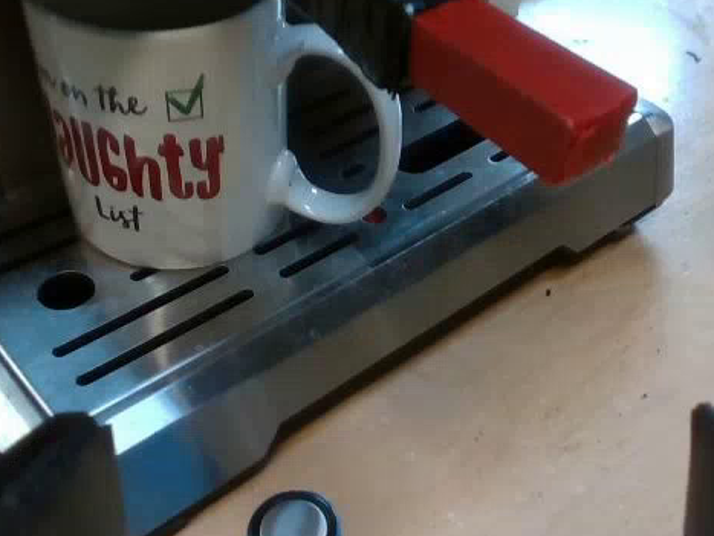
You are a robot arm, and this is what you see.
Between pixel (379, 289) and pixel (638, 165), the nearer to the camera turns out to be pixel (379, 289).
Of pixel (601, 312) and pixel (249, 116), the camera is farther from pixel (601, 312).
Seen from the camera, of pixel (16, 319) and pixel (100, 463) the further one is pixel (16, 319).
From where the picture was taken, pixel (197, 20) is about thirty centimetres away.
